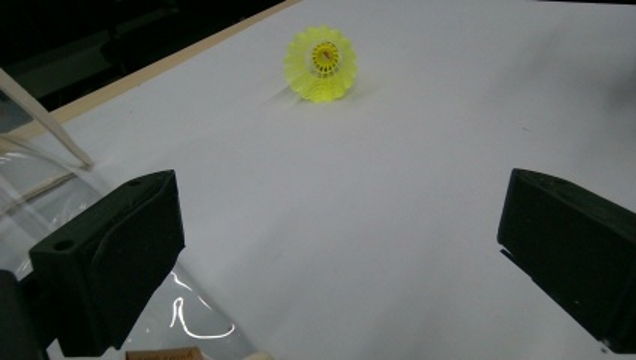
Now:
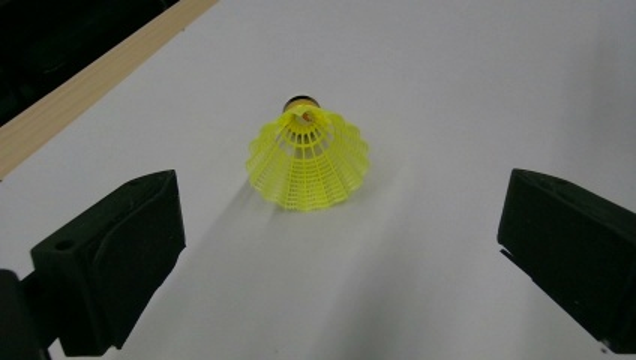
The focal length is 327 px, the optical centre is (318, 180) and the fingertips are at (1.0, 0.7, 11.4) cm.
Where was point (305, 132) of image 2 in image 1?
[325, 66]
